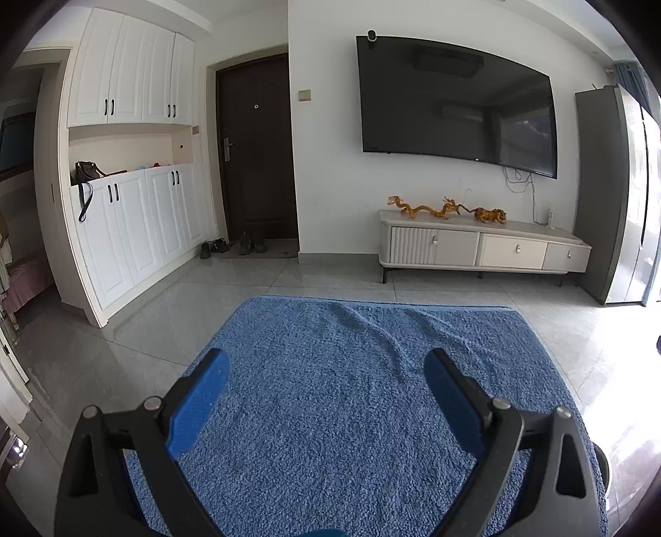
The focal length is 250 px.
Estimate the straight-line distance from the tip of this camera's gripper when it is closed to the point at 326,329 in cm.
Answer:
30.6

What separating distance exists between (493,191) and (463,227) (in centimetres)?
48.9

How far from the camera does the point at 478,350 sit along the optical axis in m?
0.347

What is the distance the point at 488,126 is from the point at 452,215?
2.348 feet

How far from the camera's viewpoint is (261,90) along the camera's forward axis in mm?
1912

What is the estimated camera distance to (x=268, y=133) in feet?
6.857

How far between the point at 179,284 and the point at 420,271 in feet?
5.954

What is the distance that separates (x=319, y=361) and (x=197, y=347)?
99.2 cm

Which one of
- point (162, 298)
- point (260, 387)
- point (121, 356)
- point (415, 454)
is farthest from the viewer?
point (162, 298)

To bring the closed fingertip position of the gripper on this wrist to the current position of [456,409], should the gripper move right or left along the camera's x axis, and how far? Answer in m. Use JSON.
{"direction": "right", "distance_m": 0.048}

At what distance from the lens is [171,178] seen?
1788mm

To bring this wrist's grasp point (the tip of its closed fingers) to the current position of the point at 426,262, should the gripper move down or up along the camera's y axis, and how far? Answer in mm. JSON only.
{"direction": "up", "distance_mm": 135}

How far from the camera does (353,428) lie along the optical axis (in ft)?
0.841

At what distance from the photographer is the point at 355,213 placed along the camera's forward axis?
5.553 ft

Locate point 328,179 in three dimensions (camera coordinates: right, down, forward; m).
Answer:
(0.013, -0.669, 1.640)

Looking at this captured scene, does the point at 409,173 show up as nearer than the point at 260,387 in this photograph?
No

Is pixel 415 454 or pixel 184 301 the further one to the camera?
pixel 184 301

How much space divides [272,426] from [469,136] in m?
1.828

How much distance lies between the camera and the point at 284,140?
82.35 inches

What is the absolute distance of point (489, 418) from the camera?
0.061m

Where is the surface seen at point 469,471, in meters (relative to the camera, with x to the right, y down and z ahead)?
(0.152, 0.206, 0.178)

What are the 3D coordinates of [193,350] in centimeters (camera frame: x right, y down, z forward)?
(-65.0, 34.9, 107.9)

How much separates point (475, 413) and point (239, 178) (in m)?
2.667

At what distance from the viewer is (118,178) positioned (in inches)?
48.13

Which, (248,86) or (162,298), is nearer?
(162,298)

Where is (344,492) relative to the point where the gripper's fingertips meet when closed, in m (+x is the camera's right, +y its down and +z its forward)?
(0.018, 0.176, 0.053)

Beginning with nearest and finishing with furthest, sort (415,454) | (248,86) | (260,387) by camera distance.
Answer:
(415,454) → (260,387) → (248,86)
